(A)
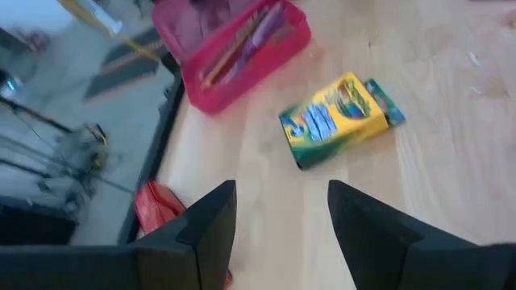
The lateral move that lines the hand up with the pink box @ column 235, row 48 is 2.2 inches left.
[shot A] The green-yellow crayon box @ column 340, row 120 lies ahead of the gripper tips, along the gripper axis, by 6.2 inches.
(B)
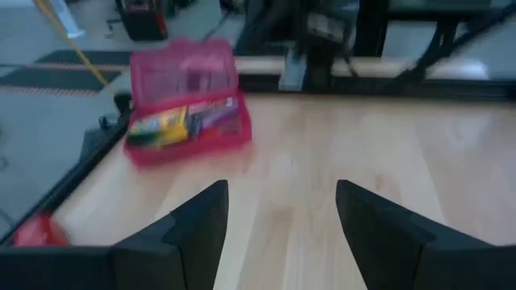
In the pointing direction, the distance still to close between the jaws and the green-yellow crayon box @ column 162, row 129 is 12.8 inches.
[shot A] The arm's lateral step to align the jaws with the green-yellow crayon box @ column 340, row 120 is 2.7 inches right.
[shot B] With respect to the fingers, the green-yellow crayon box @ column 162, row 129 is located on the left.
